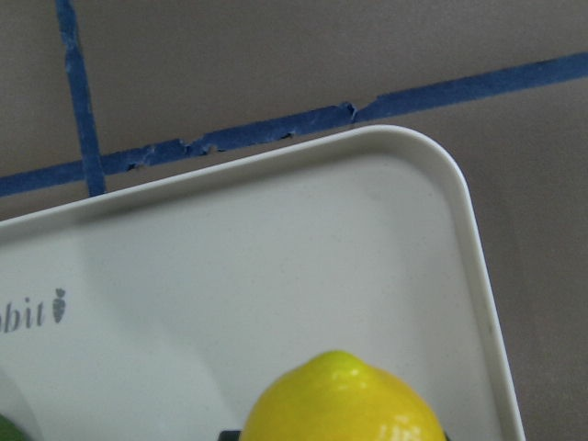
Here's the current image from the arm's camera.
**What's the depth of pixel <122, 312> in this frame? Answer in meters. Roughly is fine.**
approx. 0.20 meters

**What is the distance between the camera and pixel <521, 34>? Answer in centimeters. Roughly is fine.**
approx. 17 centimeters

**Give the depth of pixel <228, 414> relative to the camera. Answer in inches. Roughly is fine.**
approx. 8 inches

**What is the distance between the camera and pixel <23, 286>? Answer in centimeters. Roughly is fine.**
approx. 21 centimeters

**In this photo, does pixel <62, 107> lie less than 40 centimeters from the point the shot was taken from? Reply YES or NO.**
YES

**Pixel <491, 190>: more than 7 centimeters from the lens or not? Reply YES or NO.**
YES

